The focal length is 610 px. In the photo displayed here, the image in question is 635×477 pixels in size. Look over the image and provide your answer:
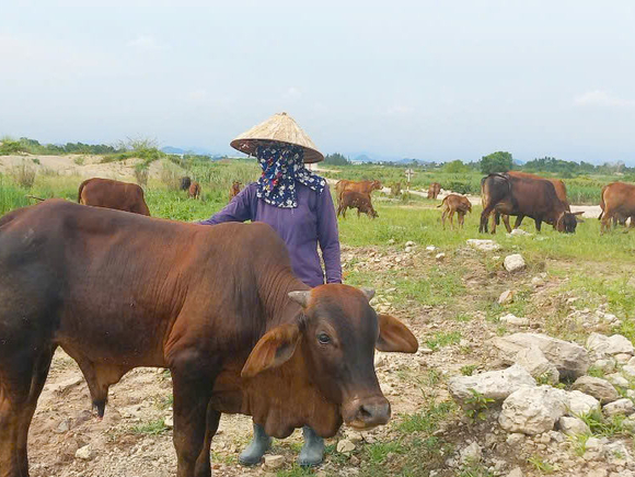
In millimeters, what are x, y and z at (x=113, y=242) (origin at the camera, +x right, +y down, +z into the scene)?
(-1156, 25, 3419)

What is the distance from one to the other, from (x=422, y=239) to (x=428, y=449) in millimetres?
7339

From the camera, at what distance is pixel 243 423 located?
4.65m

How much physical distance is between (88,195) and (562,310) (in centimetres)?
771

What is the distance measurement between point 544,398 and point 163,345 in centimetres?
225

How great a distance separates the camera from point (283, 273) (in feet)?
10.8

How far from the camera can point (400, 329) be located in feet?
10.1

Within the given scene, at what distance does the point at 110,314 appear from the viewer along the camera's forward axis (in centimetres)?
329

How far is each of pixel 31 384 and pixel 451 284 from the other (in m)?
5.79

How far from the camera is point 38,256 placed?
3289mm

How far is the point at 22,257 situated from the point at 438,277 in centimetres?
618

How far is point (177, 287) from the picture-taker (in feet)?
10.7

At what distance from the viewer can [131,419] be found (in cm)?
461

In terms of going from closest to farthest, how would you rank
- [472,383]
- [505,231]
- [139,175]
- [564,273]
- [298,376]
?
[298,376]
[472,383]
[564,273]
[505,231]
[139,175]

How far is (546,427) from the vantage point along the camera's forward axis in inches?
140

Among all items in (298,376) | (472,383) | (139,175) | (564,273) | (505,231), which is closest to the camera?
(298,376)

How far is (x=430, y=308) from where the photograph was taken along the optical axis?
24.0 ft

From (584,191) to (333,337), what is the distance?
37.7 meters

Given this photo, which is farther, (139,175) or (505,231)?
(139,175)

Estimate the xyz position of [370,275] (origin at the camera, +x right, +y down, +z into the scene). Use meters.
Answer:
(0.78, 0.55, 9.00)

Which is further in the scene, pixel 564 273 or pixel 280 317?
pixel 564 273

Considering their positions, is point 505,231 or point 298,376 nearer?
point 298,376

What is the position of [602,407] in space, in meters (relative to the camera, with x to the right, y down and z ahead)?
(1.88, 1.11, 4.06)
